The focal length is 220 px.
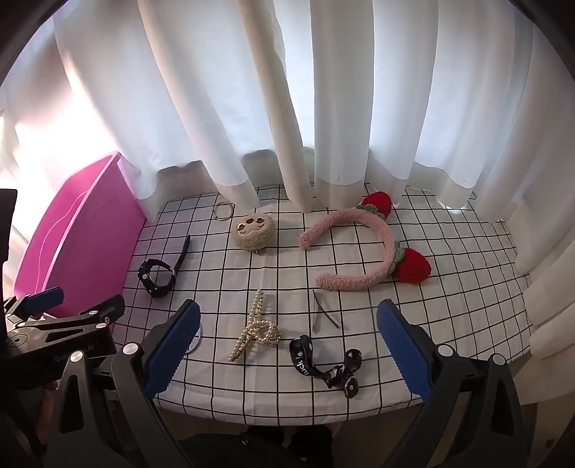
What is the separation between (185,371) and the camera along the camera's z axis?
0.897 ft

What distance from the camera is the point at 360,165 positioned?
33.8 centimetres

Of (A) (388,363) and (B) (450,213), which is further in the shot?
(B) (450,213)

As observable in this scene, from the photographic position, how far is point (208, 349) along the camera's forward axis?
11.59 inches

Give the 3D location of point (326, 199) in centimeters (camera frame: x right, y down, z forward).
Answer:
(7.1, -8.8, 40.7)

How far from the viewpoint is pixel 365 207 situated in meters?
0.38

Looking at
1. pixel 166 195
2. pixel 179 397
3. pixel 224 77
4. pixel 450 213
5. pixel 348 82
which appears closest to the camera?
pixel 348 82

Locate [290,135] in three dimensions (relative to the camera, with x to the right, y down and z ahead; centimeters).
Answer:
(0.2, -15.6, 28.6)

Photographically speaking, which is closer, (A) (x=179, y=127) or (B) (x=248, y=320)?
(B) (x=248, y=320)

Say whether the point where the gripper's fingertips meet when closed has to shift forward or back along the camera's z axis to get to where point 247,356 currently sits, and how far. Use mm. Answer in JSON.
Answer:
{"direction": "forward", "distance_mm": 158}

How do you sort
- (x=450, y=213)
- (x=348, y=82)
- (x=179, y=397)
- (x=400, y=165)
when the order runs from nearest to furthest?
(x=348, y=82) → (x=179, y=397) → (x=400, y=165) → (x=450, y=213)

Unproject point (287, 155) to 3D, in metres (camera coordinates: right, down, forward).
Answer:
(-0.003, -0.137, 0.318)

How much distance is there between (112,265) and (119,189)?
15.5 cm

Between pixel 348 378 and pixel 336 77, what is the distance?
0.39 meters

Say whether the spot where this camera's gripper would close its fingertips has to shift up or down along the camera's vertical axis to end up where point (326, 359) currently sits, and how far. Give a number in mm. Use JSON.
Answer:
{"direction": "down", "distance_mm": 123}

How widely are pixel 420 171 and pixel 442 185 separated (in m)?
0.06

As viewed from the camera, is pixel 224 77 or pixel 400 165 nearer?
pixel 224 77

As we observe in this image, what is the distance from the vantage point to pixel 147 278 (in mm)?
312

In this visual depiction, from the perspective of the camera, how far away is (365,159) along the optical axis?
13.29 inches

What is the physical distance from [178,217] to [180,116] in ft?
0.78

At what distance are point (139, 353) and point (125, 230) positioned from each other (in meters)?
0.44

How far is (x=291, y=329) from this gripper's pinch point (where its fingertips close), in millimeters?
197

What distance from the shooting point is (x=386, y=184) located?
39.8 cm

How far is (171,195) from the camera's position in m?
0.48

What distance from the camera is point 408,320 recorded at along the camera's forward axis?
0.29m

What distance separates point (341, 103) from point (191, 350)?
1.367 ft

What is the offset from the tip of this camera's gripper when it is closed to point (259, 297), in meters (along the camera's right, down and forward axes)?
(-0.045, 0.041, 0.194)
